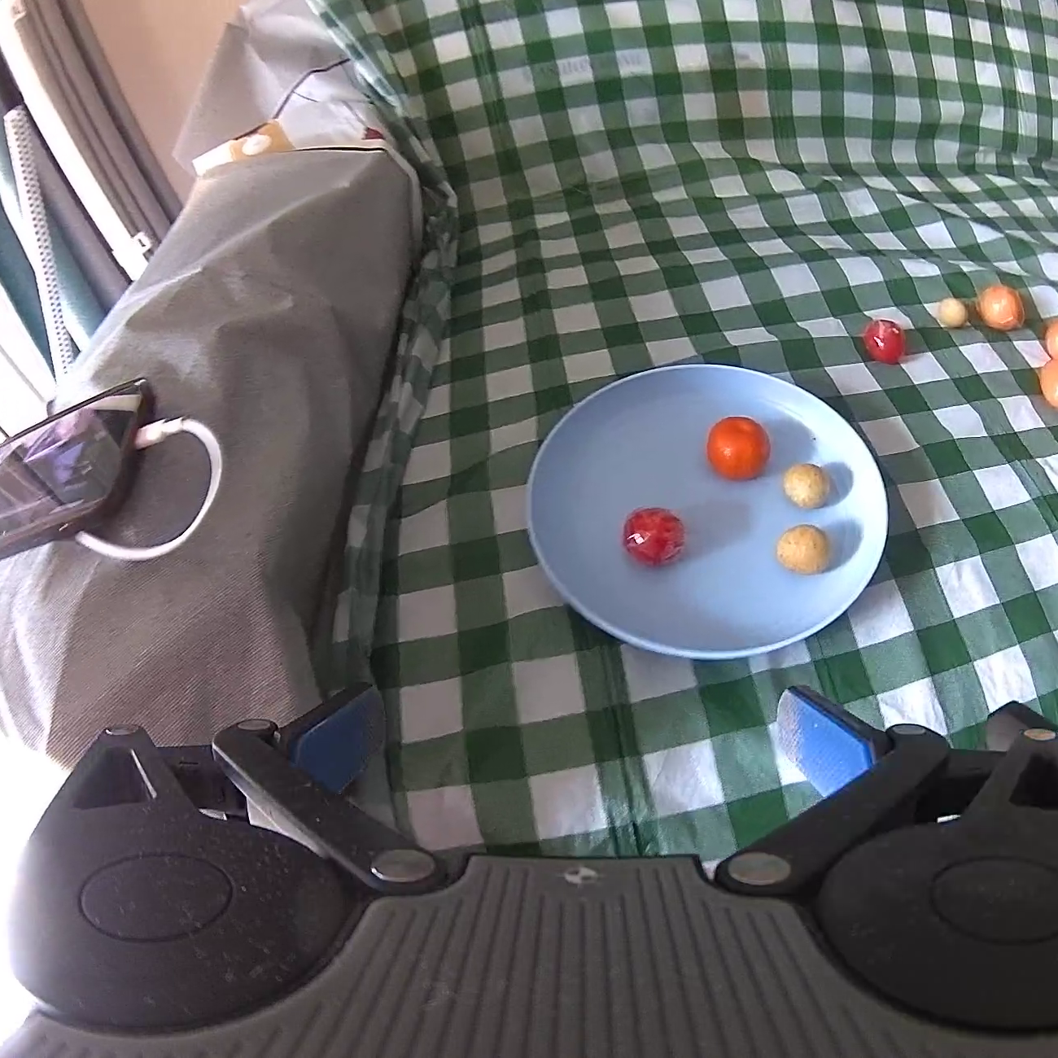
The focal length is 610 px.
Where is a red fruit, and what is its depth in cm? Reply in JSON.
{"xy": [653, 535], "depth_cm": 30.5}
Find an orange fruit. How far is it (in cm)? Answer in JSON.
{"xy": [737, 446], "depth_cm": 33.0}
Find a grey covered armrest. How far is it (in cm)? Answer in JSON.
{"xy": [261, 343], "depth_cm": 28.9}
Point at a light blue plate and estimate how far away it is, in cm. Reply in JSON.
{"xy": [595, 440], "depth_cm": 36.1}
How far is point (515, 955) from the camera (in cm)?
4.6
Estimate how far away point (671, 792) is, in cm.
26.2
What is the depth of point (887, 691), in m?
0.270
